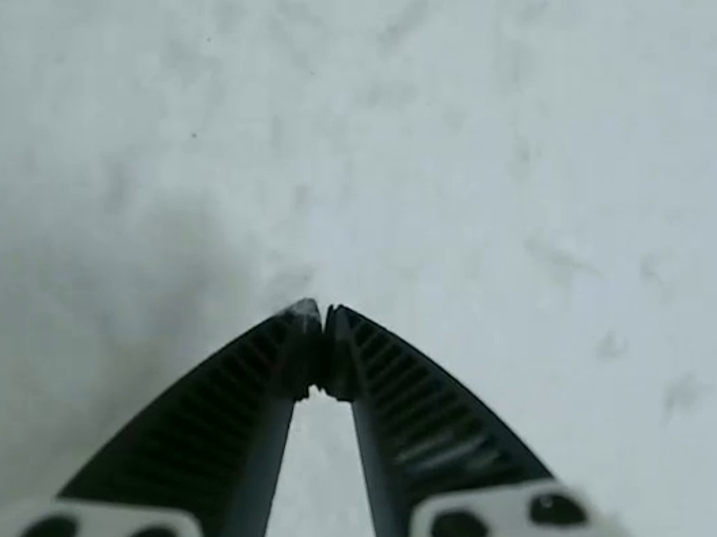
Tell me how far into the scene the point at (x=150, y=164) sits, measured from the camera. Answer in centimeters. Answer in JSON. -> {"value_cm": 15.7}
How far does the camera sit from the point at (x=458, y=534)? Answer in centimeters. Answer in JSON. -> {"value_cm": 7.5}
What's the z-distance of the point at (x=250, y=316) from the camera? Answer in centimeters. Answer in JSON. -> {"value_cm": 16.5}
Looking at this photo, what's the depth of the point at (x=452, y=297)? Answer in centimeters. Answer in JSON. -> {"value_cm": 18.8}
